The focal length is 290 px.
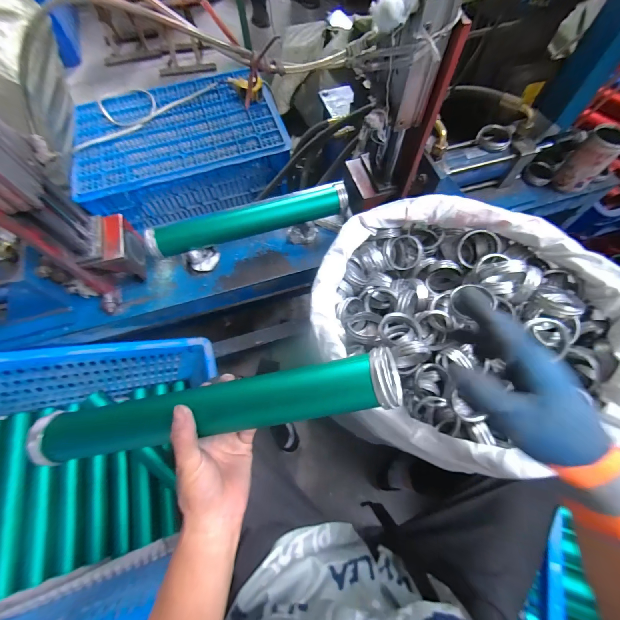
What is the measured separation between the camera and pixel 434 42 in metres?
0.30

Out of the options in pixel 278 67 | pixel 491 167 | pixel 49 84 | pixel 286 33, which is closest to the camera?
pixel 278 67

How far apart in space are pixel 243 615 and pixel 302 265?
0.52 meters

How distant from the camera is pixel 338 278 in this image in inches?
17.21

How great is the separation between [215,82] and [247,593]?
4.260 feet

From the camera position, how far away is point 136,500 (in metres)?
0.74

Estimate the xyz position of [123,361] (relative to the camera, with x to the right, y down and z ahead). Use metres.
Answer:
(-0.405, 0.111, 0.619)

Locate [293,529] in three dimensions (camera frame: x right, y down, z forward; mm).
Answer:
(-27, 344, 448)

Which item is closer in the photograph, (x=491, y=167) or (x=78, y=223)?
(x=78, y=223)

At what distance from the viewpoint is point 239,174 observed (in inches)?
35.46

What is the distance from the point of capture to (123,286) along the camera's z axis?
52.9 centimetres

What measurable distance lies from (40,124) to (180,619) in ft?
3.11

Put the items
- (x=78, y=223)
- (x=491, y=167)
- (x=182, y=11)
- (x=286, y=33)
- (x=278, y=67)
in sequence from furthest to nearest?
(x=182, y=11), (x=286, y=33), (x=491, y=167), (x=78, y=223), (x=278, y=67)

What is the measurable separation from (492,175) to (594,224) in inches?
16.13

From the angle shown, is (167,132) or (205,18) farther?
(205,18)

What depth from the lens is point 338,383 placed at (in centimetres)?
27.8

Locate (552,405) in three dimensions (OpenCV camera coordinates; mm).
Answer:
(186, 73, 219)

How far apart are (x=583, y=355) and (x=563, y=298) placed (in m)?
0.08

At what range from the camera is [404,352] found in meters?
0.37

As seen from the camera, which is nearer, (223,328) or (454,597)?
(454,597)

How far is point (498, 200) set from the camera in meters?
0.60

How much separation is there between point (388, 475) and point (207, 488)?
0.66 m

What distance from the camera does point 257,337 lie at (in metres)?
0.88
